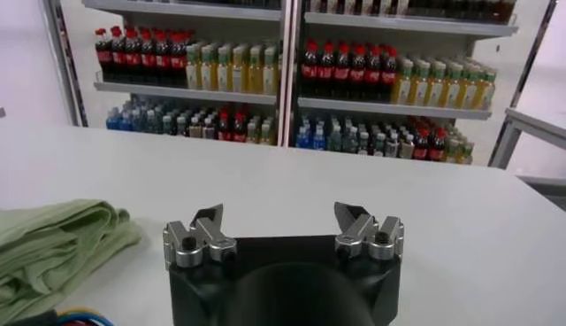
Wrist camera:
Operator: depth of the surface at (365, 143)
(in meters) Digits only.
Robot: 1.427
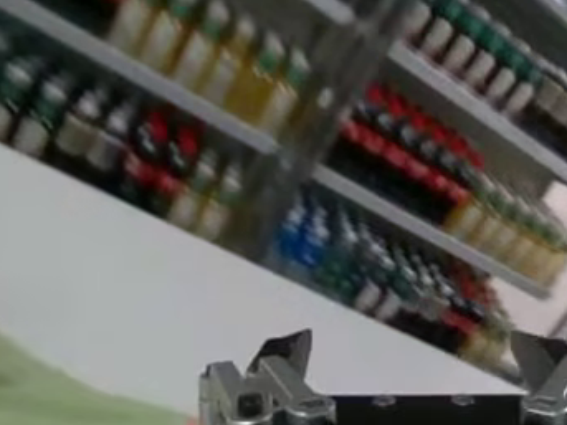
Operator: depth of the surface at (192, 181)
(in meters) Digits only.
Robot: 1.398
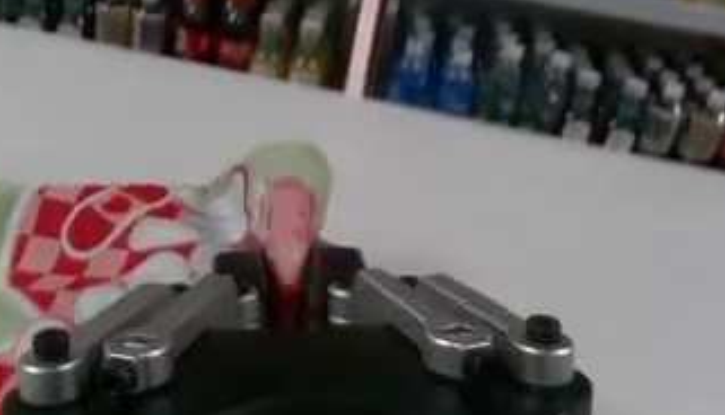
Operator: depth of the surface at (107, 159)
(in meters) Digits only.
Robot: 0.359
